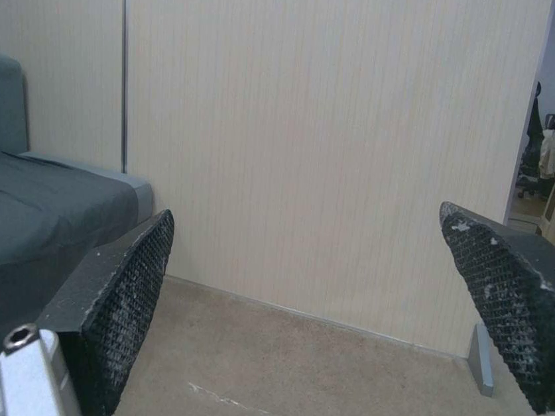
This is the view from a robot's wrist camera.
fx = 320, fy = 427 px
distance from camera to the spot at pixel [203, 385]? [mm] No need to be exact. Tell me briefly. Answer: Roughly 812 mm from the viewpoint.
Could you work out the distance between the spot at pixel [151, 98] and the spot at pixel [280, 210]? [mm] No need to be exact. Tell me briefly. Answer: My estimate is 527 mm.
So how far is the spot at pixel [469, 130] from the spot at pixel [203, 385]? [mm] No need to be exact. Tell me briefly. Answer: Roughly 891 mm in a straight line.
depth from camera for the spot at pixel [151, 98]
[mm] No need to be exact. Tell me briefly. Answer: I'd say 1110 mm.
